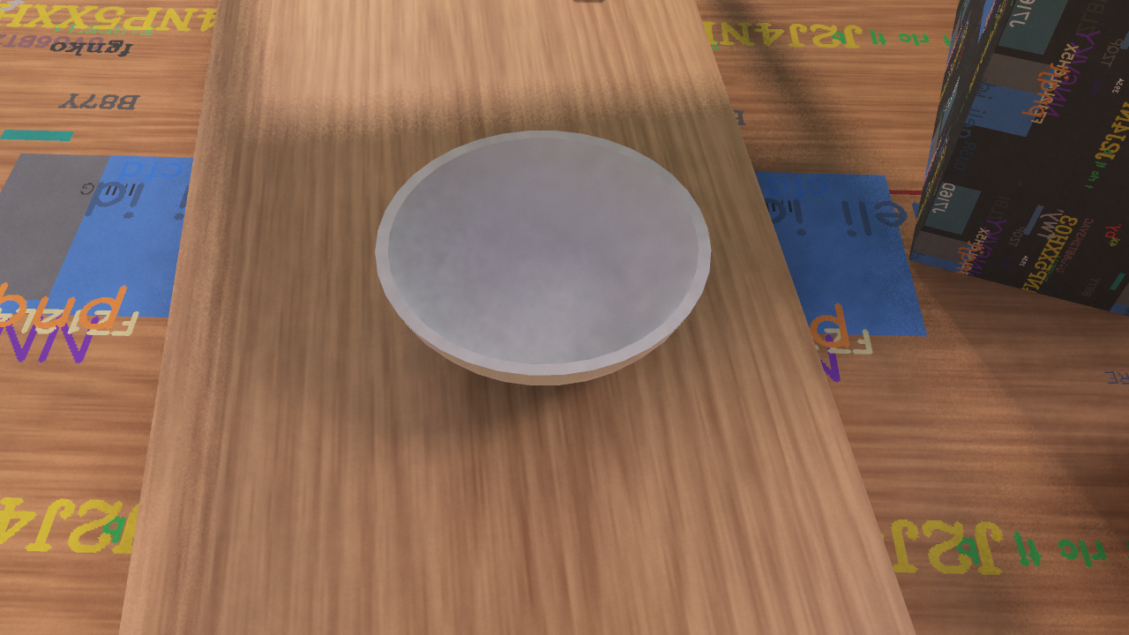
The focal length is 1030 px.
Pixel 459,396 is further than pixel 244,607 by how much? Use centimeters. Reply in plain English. It's 3.4 cm farther away.
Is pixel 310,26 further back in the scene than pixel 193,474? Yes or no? yes
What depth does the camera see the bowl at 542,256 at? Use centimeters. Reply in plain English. Roughly 27.0 cm from the viewpoint.
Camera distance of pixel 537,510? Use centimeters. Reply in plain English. It's roughly 22.7 cm from the lens.
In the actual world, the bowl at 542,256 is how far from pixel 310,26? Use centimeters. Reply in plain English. Straight line: 13.2 cm.
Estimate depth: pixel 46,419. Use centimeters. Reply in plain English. It's 25.5 cm away.
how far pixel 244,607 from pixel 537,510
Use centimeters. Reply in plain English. 6.4 cm or so.
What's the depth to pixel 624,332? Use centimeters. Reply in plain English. Approximately 25.3 cm.
